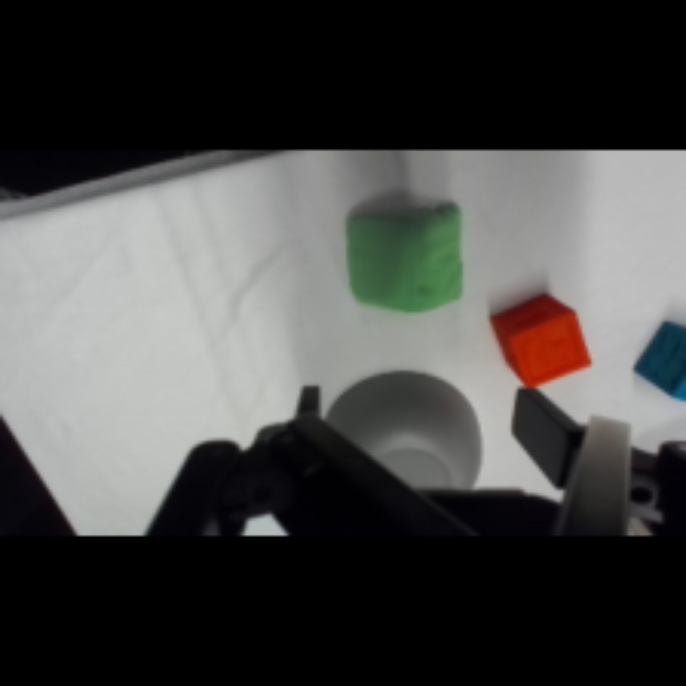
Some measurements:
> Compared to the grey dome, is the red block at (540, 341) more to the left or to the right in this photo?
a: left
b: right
b
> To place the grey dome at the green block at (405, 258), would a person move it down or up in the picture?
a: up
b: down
a
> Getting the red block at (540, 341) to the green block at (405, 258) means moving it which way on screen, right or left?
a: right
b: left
b
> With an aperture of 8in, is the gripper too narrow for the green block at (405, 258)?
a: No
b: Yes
a
